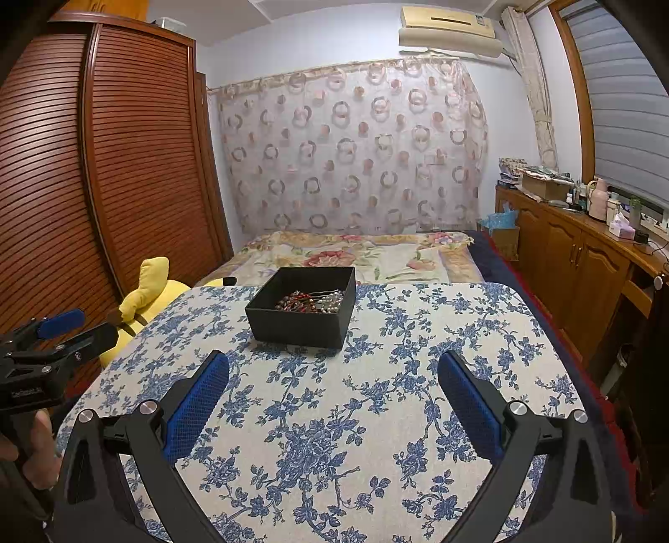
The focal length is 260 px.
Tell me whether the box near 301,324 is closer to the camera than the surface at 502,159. yes
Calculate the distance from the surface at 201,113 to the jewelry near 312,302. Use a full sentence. A string stretched from the surface at 201,113 to the jewelry near 312,302 would measure 141.5cm.
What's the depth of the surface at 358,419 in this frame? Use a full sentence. Relative to the camera, the surface at 358,419 sits at a depth of 22.8cm.
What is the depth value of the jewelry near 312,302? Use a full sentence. The distance between the camera and the jewelry near 312,302 comes out to 38.9cm.
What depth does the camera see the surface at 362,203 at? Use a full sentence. Seen from the camera, the surface at 362,203 lies at a depth of 210.9cm.
